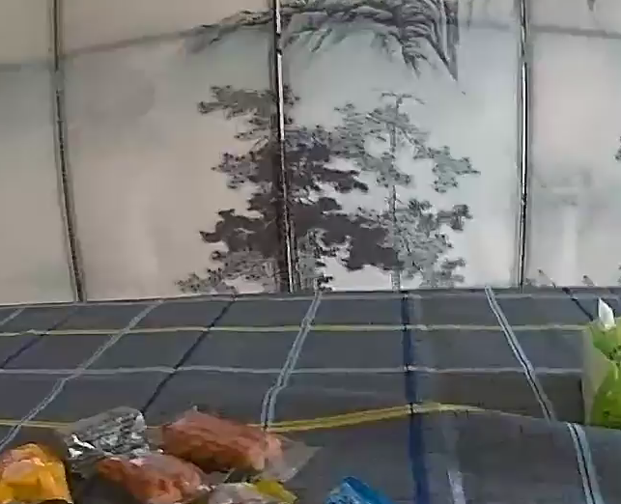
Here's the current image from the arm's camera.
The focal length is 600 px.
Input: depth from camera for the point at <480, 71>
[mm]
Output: 1133 mm
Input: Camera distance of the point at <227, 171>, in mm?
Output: 1178 mm
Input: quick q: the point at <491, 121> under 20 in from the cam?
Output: nope
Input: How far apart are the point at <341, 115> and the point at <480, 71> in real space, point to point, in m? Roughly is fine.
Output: 0.30 m
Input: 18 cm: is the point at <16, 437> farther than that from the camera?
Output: yep
